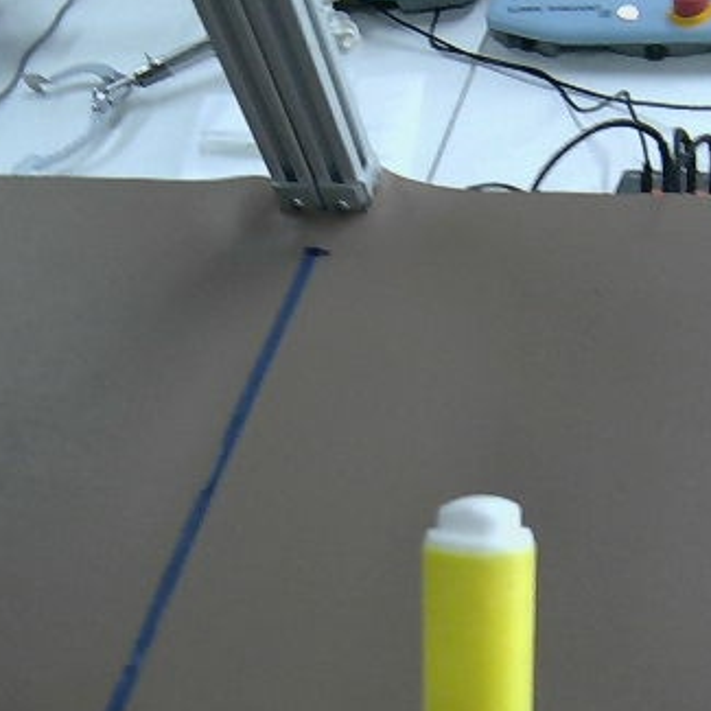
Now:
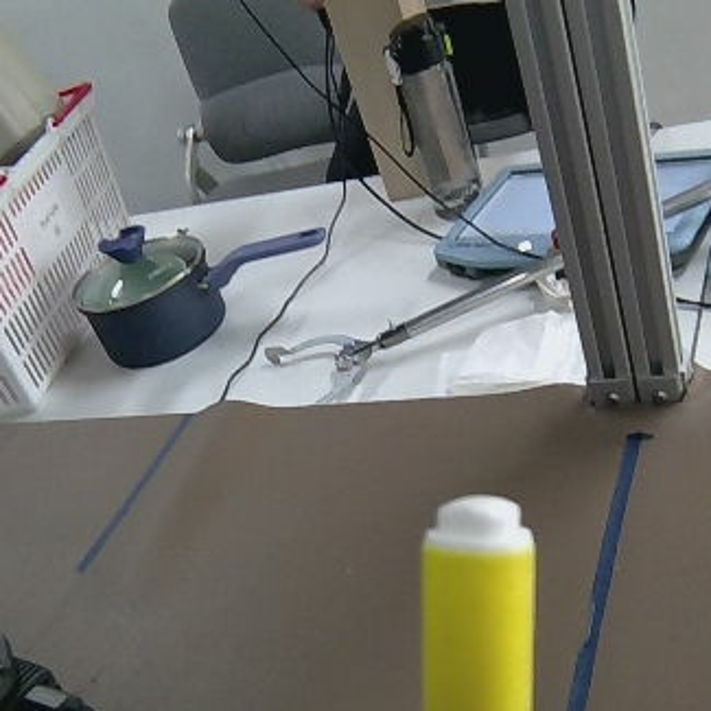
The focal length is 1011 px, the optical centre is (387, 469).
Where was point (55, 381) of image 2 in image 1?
out of view
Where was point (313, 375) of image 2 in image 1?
[72, 111]
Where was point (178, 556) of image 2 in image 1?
out of view
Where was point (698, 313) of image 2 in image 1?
[471, 69]
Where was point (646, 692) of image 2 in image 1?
[242, 548]
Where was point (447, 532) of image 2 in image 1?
moved
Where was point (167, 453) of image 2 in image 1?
out of view
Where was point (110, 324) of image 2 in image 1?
out of view
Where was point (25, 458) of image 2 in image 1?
out of view
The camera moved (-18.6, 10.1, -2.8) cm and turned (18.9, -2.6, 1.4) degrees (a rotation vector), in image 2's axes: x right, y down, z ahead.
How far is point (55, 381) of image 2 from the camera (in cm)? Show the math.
Same point in image 1: out of view, so can't triangulate
Estimated depth ~ 126.0 cm
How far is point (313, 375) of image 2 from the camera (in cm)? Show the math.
Same point in image 1: (72, 111)
Lens distortion: small
Corrected for the turn = (72, 111) rotated by (-18.9, 2.6, -1.4) degrees = (134, 467)
Disparity in x = 134 - 313 = -179 px
Pixels from centre = 134 - 387 = -253 px
Depth = (focal length * move right - pixels from centre * move ahead) / disparity = (1011 * (-18.6) - (-253) * (-2.8)) / (-179) = (-18804.6 - 708.4) / (-179) = -19513 / (-179) = 109.0 cm
